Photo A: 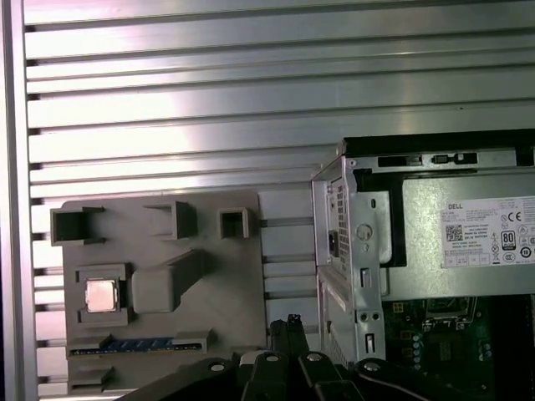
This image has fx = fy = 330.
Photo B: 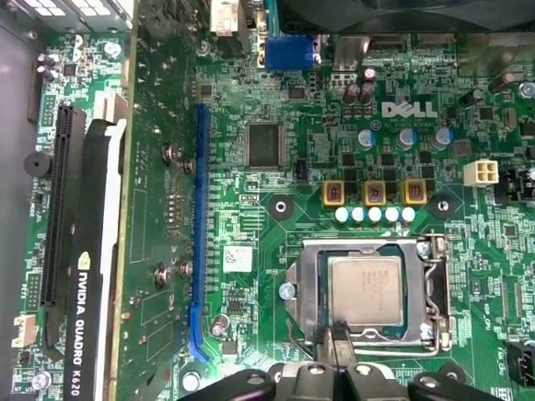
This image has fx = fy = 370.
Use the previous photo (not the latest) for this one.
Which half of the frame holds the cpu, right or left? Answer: left
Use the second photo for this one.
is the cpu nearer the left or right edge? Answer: right
